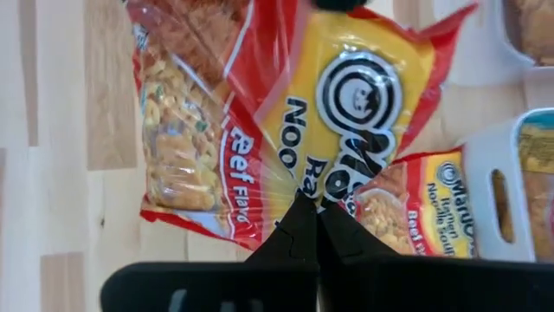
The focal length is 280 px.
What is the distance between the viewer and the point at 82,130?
265mm

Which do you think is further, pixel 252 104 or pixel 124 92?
pixel 124 92

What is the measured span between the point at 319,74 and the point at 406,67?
0.084 feet

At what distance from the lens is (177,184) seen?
11.7 centimetres

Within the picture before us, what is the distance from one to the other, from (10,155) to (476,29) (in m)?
0.48

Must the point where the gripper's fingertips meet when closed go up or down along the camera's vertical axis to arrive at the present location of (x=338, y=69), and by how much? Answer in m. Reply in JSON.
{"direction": "up", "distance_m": 0.045}

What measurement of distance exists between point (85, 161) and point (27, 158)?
0.176ft

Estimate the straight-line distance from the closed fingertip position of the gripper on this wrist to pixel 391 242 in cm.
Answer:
16.3

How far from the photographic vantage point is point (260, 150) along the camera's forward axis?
0.10 m

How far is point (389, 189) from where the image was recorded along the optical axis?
245 millimetres

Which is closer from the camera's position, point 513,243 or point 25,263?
point 513,243

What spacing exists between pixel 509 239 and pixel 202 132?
24.1 centimetres

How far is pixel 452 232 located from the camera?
244mm

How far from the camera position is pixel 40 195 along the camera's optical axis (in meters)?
0.26

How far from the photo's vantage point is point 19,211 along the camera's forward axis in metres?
0.26

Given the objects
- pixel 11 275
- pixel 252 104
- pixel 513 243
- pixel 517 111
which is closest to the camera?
pixel 252 104

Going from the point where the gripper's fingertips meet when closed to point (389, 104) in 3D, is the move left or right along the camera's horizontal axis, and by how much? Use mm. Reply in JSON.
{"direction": "right", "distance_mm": 22}

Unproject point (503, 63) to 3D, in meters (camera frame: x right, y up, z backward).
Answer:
(0.233, 0.098, -0.289)

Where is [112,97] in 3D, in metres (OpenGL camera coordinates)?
(-0.164, 0.058, -0.269)

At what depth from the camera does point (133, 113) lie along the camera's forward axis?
269 millimetres

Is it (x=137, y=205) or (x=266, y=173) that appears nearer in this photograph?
(x=266, y=173)

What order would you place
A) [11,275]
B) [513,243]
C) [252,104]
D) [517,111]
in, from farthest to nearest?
1. [517,111]
2. [11,275]
3. [513,243]
4. [252,104]

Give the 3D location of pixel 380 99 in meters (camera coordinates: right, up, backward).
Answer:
(0.030, 0.018, -0.084)

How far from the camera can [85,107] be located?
0.27m

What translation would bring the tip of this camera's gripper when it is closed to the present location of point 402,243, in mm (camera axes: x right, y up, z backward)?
(94, -55, -129)

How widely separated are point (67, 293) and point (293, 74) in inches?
11.77

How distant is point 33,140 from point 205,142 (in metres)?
0.26
